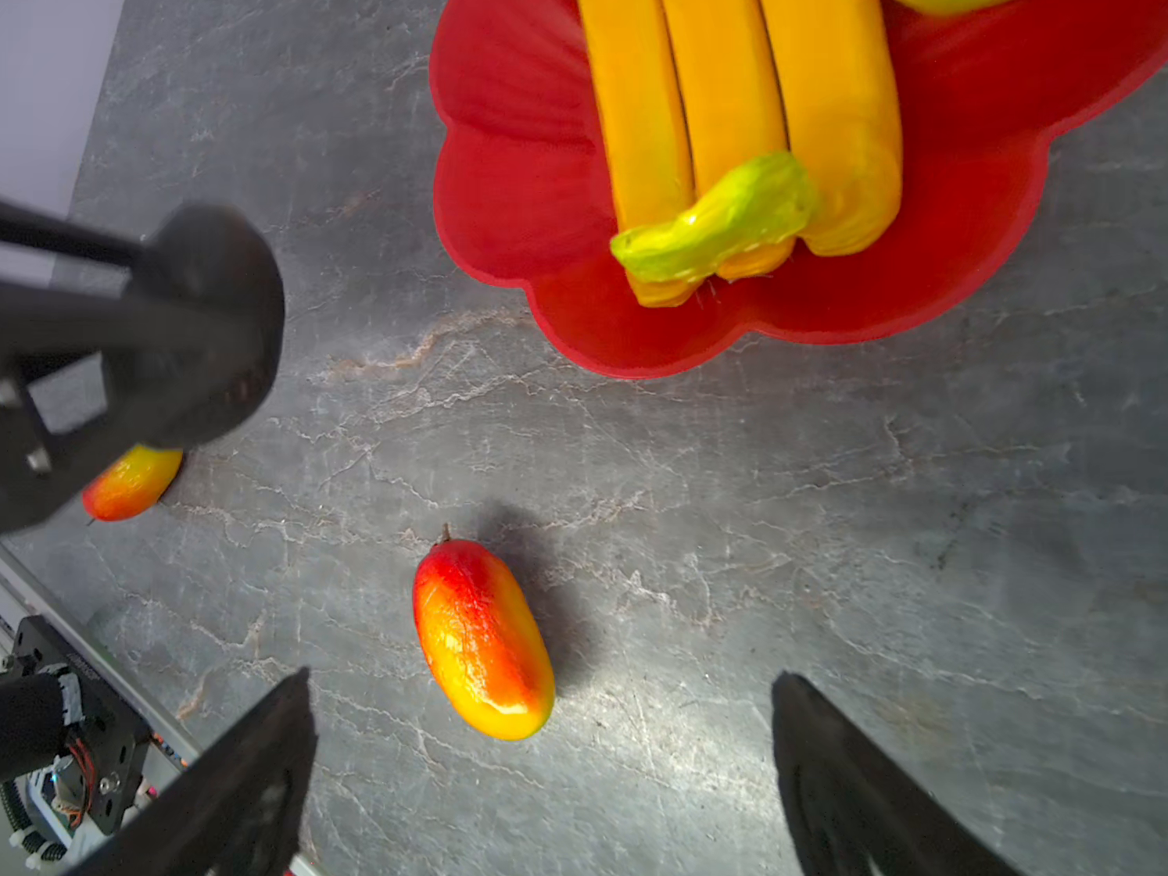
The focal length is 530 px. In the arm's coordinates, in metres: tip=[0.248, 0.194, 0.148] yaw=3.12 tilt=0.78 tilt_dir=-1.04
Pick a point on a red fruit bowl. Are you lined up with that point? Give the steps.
Red fruit bowl: at (1015, 72)
Spot straight below the gripper: (689, 593)
Error right in the image ≈ 0.115 m
Error up in the image ≈ 0.156 m
Image right, in the arm's axes = (cos(yaw), sin(yaw)) = (cos(3.12), sin(3.12)) = (-1.000, 0.022)
Image up, in the arm's axes = (-sin(yaw), cos(yaw)) = (-0.022, -1.000)
Move = error right · image right + error up · image up = 0.115 · (-1.000, 0.022) + 0.156 · (-0.022, -1.000) = (-0.118, -0.153) m
New position = tip + move = (0.248, 0.194) + (-0.118, -0.153) = (0.130, 0.041) m
Distance to move = √((-0.118)² + (-0.153)²) = 0.193 m
Lined up (within 0.02 m)? 0.193 ≥ 0.02, so no
